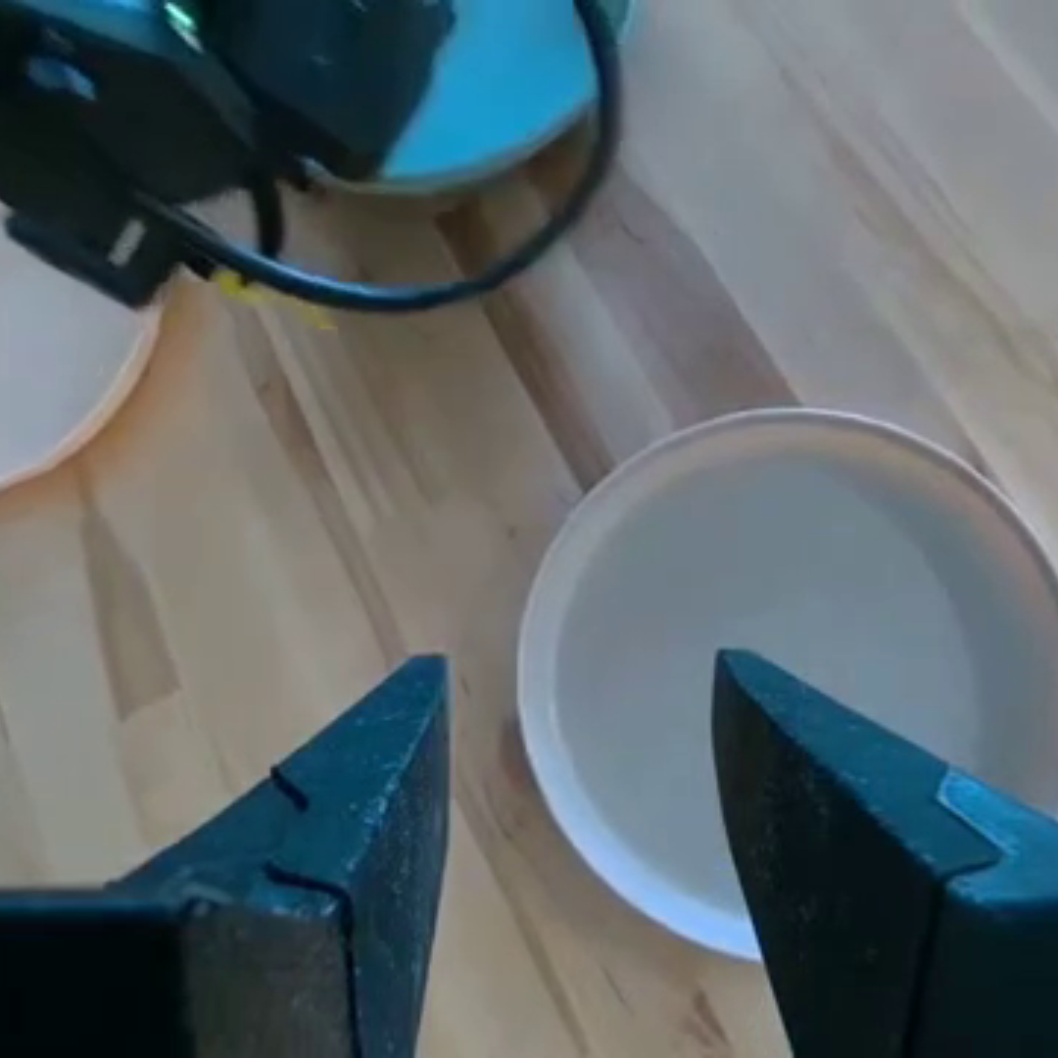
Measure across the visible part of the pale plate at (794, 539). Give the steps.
Real size ≈ 19.0 cm
Opposite edges: (540, 779), (1036, 543)
Size in pixels = sqrt((1036 - 540)^2 + (779 - 543)^2) = 549 px
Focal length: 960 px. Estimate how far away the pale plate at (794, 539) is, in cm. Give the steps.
Depth = focal length * real size / size in pixels = 960 * 19.0 / 549 = 33.2 cm
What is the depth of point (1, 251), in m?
0.465
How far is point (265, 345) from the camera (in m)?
0.419
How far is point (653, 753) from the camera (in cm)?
34.3
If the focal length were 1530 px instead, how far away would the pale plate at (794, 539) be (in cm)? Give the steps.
Depth = focal length * real size / size in pixels = 1530 * 19.0 / 549 = 53.0 cm
